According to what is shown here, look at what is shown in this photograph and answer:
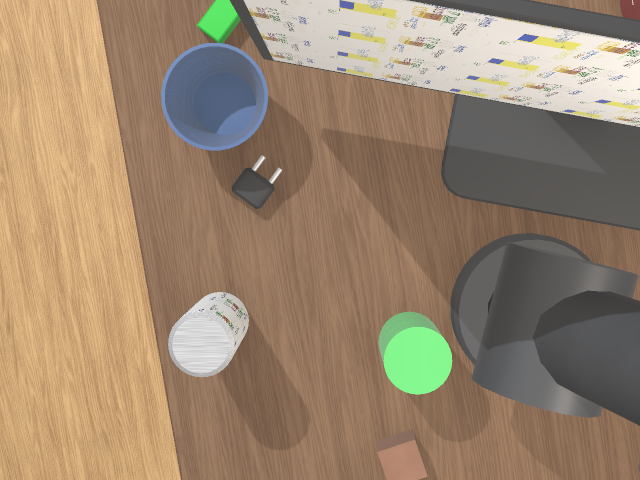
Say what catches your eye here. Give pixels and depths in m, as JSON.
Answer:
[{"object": "can", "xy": [208, 334], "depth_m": 0.738}, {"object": "cube", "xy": [401, 457], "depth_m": 0.842}]

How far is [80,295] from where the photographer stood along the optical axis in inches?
69.98

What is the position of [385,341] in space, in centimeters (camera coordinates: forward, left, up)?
(80.6, -5.6, -8.8)

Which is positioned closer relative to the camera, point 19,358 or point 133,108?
point 133,108

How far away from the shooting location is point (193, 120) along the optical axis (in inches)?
33.06

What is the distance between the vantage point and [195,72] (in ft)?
2.697

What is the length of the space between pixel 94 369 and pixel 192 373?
1.105m

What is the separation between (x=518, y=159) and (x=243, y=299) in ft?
0.930

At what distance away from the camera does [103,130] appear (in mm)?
1756

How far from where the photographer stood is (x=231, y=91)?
33.63 inches

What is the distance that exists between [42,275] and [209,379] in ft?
3.270

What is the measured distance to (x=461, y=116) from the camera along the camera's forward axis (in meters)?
0.847

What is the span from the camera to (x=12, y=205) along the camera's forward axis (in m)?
1.768

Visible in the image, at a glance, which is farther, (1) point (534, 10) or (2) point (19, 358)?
(2) point (19, 358)

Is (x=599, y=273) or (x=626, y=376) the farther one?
(x=599, y=273)

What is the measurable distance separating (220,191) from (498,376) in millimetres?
308

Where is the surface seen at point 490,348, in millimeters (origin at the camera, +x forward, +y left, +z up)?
(738, -135, -86)

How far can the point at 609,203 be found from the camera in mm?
850
